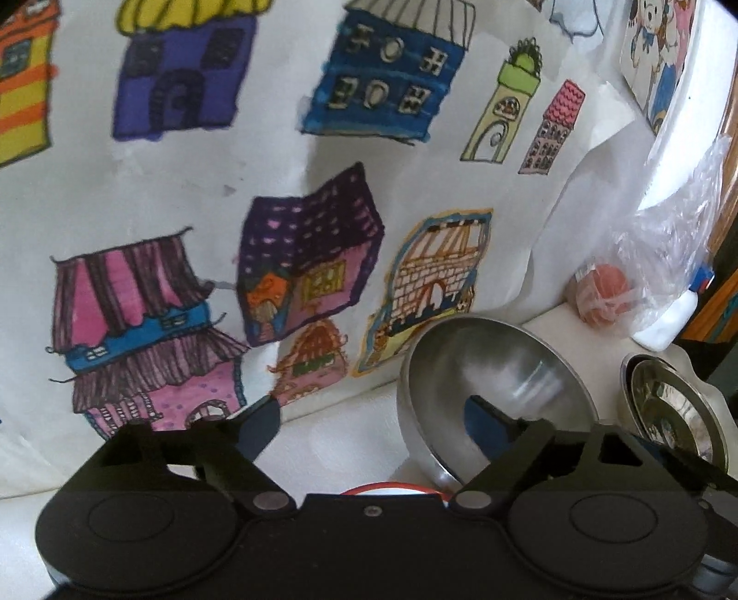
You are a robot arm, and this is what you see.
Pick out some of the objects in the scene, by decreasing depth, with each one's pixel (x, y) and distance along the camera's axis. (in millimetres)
- red round object: [598, 304]; 319 mm
- shiny metal dish: [629, 418]; 215 mm
- stainless steel bowl: [457, 358]; 199 mm
- cartoon character poster: [432, 275]; 177 mm
- cartoon character poster: [303, 261]; 120 mm
- cartoon character poster: [134, 327]; 94 mm
- paper with house drawings: [209, 208]; 87 mm

